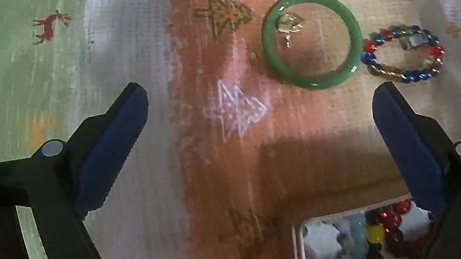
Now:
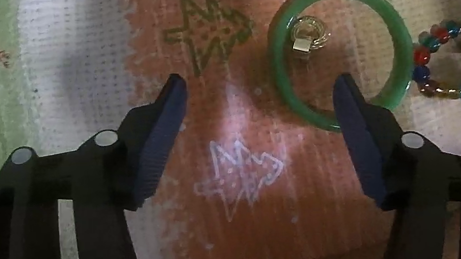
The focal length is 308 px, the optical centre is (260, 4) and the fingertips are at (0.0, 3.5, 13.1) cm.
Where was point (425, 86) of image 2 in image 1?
[372, 67]
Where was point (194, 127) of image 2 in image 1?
[207, 71]
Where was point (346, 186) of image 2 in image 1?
[311, 133]
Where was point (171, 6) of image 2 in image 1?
out of view
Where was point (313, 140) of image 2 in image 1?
[288, 94]
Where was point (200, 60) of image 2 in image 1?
[217, 30]
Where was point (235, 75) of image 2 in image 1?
[239, 42]
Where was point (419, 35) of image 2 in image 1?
[369, 34]
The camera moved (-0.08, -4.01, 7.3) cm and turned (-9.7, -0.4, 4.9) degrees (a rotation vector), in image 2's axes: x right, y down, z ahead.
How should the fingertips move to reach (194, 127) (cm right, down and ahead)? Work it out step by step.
Match in image 1: (207, 71)
Lens distortion: significant, but it mostly cancels in the depth
With the camera's turn undone = (207, 71) rotated by (9.7, 0.4, -4.9) degrees = (214, 22)
Shift in y = 22 − 127 = -105 px
Pixels from centre = 22 − 4 = 18 px
Depth = (focal length × move down − pixels from centre × move ahead) / shift = (308 × (-4.01) − 18 × 7.3) / (-105) = (-1235.08 − 131.4) / (-105) = -1366.48 / (-105) = 13.0 cm
Right of the camera ≈ -3.0 cm
Down from the camera ≈ 5.6 cm
Offset = (right, down, depth) − fingertips = (-3.0, 5.6, 13.0) − (0.0, 3.5, 13.1) = (-3.0, 2.1, -0.1) cm
Is that point where the fingertips would close? no
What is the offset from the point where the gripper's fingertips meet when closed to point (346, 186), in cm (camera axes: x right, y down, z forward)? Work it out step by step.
Match in image 1: (311, 133)
Lens distortion: too large to triangulate
Estimated depth ≈ 12.6 cm
Right of the camera ≈ 4.1 cm
Down from the camera ≈ 8.8 cm
Offset = (right, down, depth) − fingertips = (4.1, 8.8, 12.6) − (0.0, 3.5, 13.1) = (4.1, 5.3, -0.5) cm
Is that point where the fingertips would close? no
